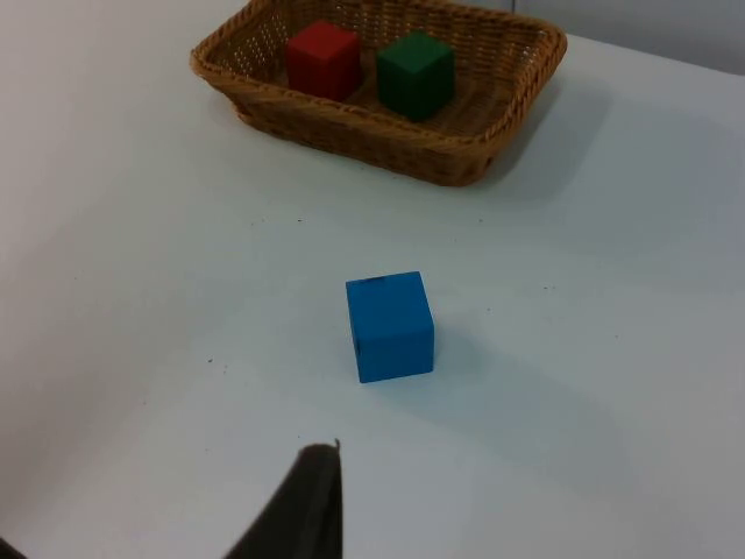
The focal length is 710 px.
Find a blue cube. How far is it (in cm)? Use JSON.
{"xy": [391, 320], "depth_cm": 43.8}
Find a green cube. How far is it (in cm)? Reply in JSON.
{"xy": [417, 64], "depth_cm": 60.1}
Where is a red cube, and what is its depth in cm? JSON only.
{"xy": [321, 55], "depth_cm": 61.7}
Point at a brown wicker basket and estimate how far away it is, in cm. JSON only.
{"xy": [508, 55], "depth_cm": 64.7}
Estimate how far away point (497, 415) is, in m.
0.446
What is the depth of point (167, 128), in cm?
66.6
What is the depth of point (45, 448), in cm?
45.0
